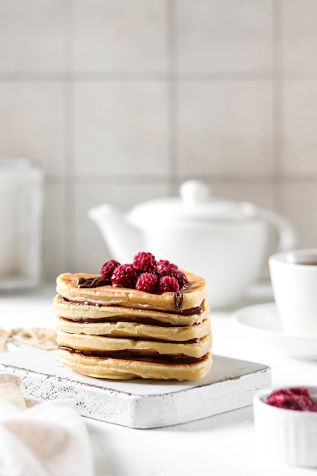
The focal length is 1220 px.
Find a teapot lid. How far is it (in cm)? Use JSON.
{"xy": [191, 207], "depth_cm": 131.9}
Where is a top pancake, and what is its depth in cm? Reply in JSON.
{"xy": [134, 294], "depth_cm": 88.3}
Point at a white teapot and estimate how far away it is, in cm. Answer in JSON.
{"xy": [198, 236], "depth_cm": 129.5}
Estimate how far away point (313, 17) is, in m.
1.567
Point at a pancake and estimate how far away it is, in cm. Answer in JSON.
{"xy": [133, 329], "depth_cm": 88.3}
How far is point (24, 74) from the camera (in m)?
1.572
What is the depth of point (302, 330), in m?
1.060
